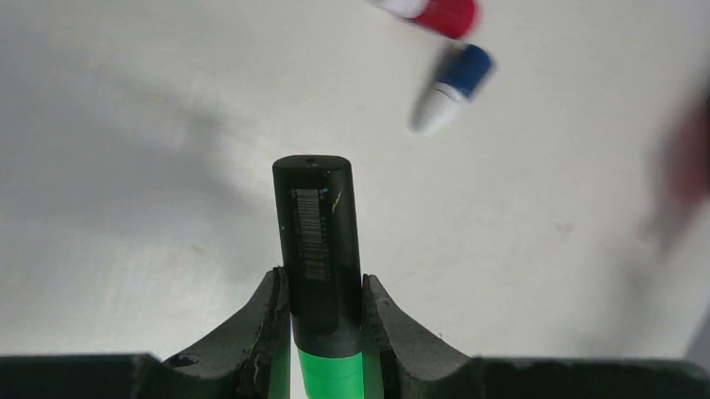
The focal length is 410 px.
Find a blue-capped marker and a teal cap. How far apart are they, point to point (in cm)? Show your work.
Blue-capped marker: at (460, 80), depth: about 21.1 cm
Teal cap: at (333, 373), depth: about 14.1 cm
Gap across the image: about 14.3 cm
Depth gap = 21.1 - 14.1 = 7.0 cm
Total distance = sqrt(gap across the image^2 + depth gap^2) = sqrt(14.3^2 + 7.0^2) = 15.9 cm
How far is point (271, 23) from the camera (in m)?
0.170
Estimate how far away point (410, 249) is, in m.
0.255
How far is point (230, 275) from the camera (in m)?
0.199
